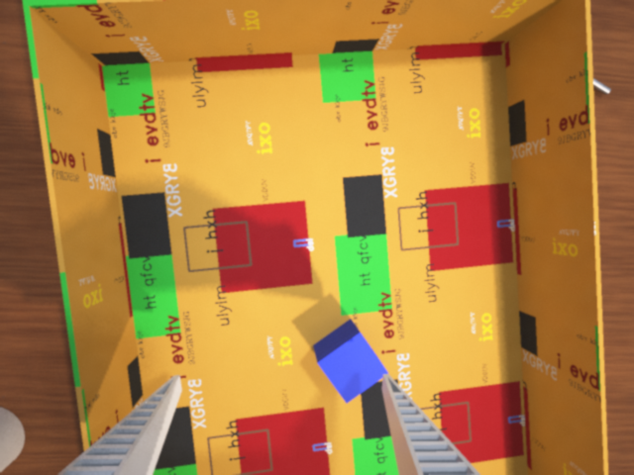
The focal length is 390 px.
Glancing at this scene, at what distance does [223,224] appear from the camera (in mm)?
213

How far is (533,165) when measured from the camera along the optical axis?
206mm

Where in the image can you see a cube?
(349, 360)

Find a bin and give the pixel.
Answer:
[326, 218]

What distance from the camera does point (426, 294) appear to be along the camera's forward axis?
22.6cm

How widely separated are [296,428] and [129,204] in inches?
6.20

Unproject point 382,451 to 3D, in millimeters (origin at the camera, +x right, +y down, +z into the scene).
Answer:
(39, 127, 230)

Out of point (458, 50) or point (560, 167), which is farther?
point (458, 50)

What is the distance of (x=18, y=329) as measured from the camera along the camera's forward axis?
8.24 inches

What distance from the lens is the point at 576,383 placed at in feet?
0.624

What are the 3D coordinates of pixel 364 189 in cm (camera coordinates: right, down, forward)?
(2.7, -2.7, 21.9)

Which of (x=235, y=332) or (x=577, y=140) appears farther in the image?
(x=235, y=332)

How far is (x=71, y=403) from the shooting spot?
0.214 metres

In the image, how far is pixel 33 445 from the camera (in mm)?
214

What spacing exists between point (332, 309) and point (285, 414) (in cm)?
6.6

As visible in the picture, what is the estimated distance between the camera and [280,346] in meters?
0.220

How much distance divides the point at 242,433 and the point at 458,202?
0.598 ft

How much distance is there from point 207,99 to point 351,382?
0.167 m

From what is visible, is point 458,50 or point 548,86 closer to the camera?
point 548,86
